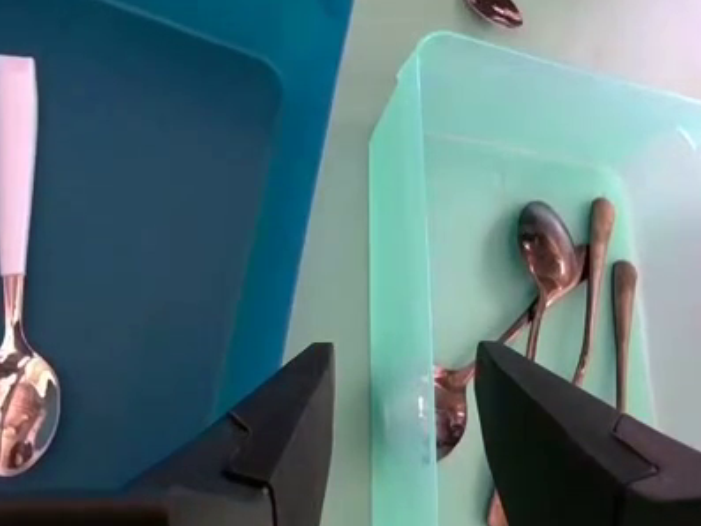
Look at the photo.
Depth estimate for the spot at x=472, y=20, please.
34.0 centimeters

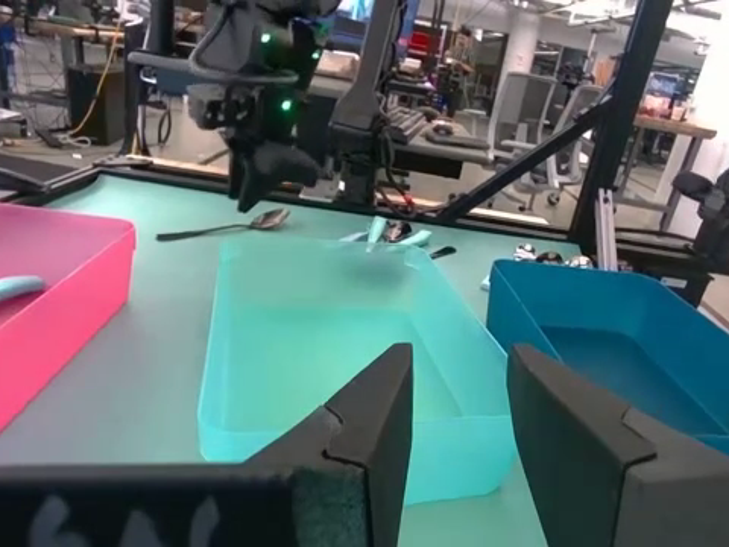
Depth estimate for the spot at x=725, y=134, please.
300.1 centimeters

